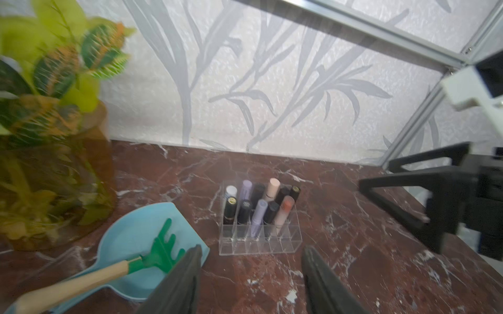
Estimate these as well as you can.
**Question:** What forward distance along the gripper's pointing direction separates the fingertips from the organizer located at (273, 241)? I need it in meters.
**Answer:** 0.172m

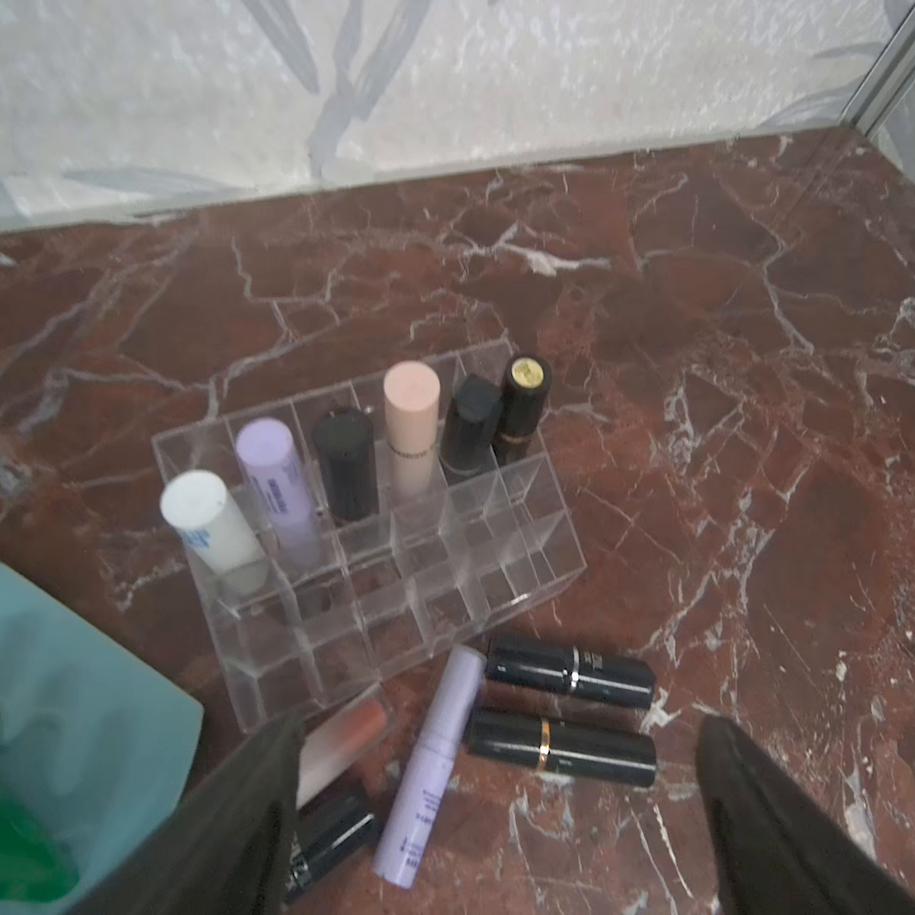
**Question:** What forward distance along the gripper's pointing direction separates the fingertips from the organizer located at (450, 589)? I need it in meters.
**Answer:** 0.130m

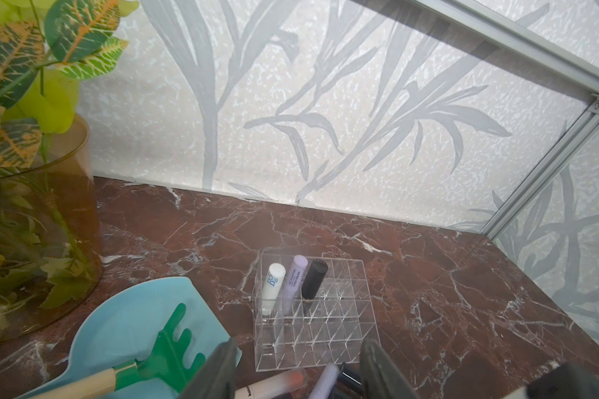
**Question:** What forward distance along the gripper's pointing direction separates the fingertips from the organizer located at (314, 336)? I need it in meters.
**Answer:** 0.149m

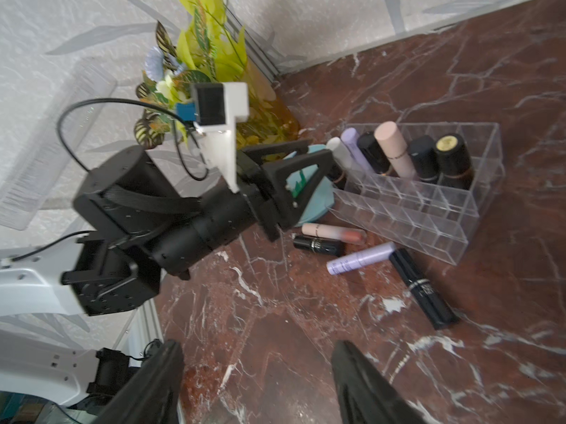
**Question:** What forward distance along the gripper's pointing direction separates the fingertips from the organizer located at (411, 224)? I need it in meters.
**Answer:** 0.174m

